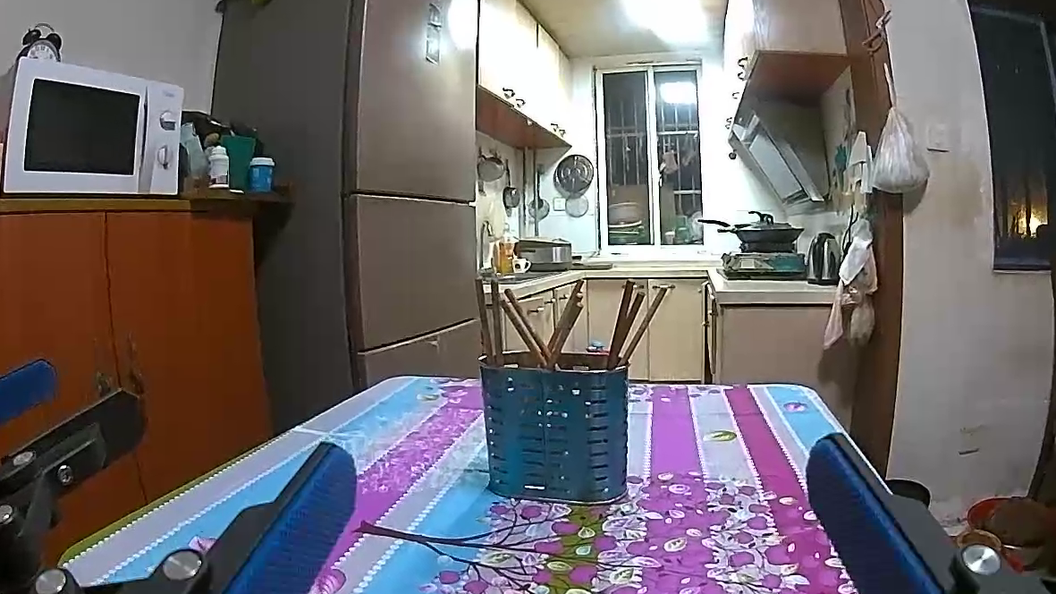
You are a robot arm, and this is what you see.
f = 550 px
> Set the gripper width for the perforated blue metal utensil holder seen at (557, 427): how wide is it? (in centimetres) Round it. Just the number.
14
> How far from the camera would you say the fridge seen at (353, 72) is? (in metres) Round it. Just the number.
1.09
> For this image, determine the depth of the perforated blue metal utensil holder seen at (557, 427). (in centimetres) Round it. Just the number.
52
